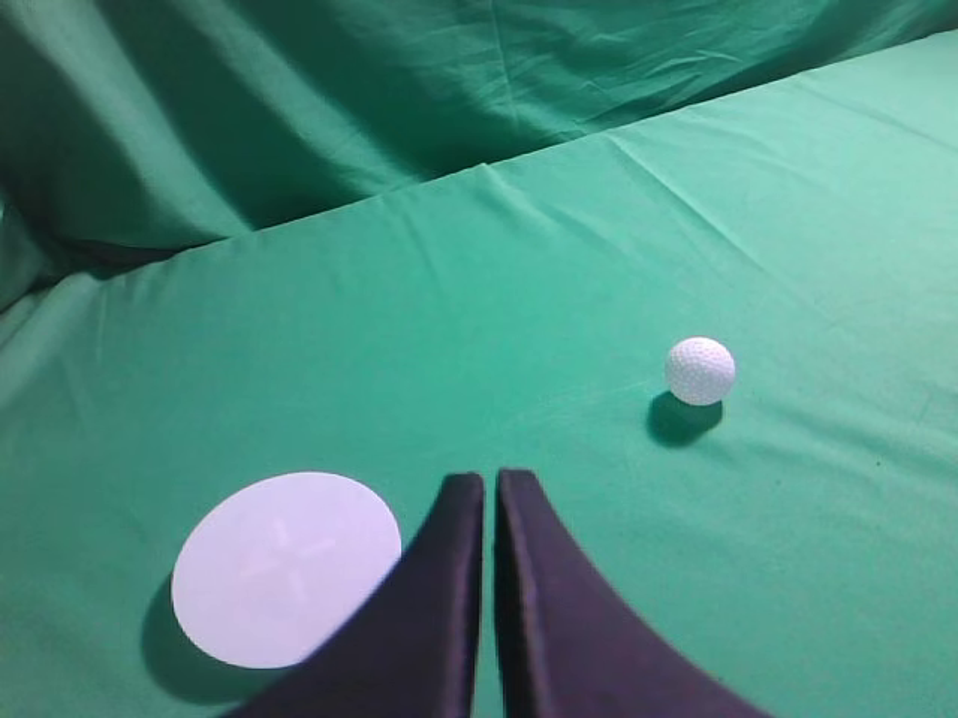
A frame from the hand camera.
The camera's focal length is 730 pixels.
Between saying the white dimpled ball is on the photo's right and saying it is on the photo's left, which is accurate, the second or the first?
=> The first
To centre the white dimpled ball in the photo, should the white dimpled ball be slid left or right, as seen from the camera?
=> Left
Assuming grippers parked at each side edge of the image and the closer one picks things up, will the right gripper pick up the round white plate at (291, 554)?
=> No
